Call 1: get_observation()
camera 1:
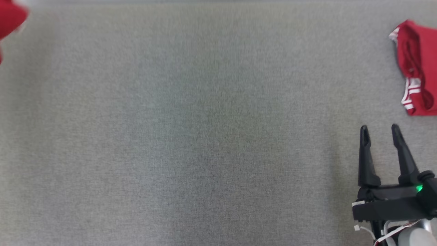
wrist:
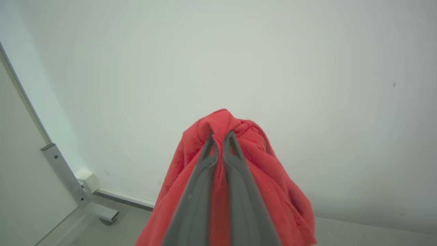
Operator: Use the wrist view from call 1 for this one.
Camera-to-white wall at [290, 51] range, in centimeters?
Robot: 32.9
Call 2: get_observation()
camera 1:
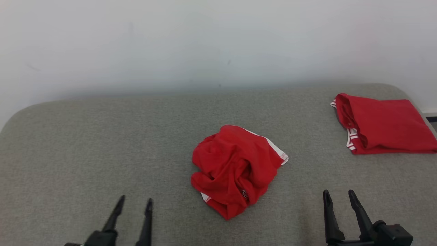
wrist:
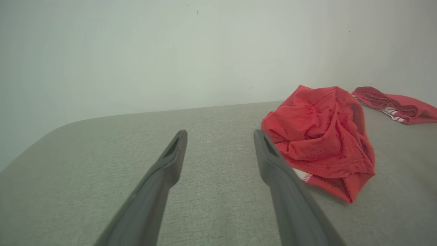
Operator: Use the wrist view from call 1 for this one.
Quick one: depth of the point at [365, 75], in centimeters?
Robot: 30.4
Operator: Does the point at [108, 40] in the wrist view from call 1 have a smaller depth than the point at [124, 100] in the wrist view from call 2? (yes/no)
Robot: Yes
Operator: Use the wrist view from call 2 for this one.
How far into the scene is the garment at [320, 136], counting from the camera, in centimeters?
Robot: 21.6
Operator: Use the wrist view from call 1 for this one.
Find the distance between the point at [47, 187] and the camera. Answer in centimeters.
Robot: 59.6
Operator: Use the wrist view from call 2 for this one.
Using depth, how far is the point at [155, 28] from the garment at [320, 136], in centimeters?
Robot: 53.3
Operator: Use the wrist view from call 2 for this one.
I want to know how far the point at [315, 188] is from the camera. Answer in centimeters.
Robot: 22.5
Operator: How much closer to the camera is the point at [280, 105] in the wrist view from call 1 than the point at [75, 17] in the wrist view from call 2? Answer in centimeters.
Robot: 7.1
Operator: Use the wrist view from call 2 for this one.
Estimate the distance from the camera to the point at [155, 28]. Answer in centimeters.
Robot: 49.4
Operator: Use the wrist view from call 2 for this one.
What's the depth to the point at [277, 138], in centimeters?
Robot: 25.8
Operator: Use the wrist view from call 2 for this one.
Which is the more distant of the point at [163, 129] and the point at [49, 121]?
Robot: point at [49, 121]
